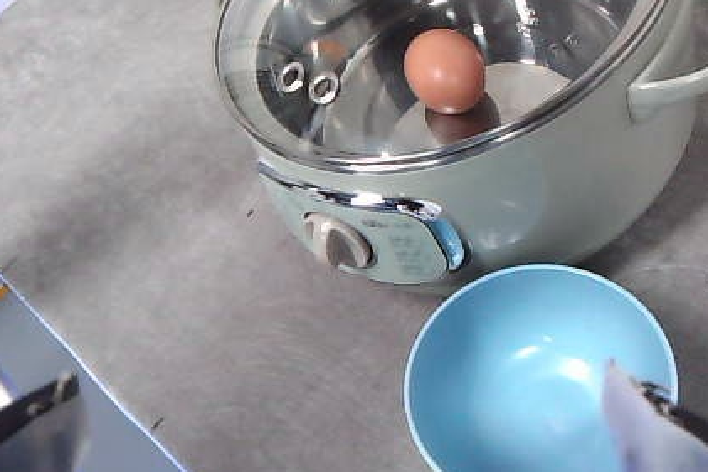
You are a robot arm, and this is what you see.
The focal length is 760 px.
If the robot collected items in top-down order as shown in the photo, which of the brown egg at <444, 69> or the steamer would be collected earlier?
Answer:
the brown egg
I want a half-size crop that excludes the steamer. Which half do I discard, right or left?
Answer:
right
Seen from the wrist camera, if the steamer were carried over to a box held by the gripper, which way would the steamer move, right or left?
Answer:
left
